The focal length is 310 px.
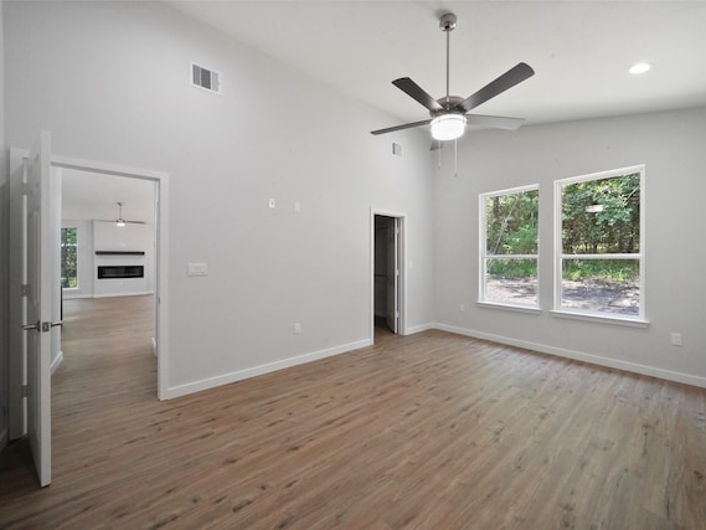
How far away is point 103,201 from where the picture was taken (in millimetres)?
8342

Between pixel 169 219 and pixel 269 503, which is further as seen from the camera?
pixel 169 219

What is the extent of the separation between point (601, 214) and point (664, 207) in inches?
24.2

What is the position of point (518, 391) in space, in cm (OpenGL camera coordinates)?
(170, -130, -316)

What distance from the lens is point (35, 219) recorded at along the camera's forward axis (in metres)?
1.96

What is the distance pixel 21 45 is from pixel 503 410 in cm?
480

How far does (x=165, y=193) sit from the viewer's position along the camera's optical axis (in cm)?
294

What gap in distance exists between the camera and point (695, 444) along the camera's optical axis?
2.23m

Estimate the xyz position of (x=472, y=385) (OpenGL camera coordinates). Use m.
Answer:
(1.28, -1.29, -3.31)

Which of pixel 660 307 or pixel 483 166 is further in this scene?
pixel 483 166

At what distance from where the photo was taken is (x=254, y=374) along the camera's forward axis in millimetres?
3543

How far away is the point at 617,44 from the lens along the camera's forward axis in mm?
2532

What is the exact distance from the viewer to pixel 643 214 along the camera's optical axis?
3.61 meters

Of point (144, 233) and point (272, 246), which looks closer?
point (272, 246)

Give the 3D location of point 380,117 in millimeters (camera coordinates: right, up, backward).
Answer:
(426, 2285, -4799)

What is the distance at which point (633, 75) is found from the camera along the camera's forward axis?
9.43 feet

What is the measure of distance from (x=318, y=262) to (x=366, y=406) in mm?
1939

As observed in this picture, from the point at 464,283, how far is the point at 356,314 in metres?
2.10

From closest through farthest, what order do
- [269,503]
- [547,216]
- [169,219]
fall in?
[269,503] → [169,219] → [547,216]

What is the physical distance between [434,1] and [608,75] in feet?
6.22

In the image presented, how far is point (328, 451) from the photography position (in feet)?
7.20

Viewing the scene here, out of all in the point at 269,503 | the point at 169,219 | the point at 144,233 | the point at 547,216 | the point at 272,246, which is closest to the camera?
the point at 269,503

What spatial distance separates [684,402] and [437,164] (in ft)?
15.1
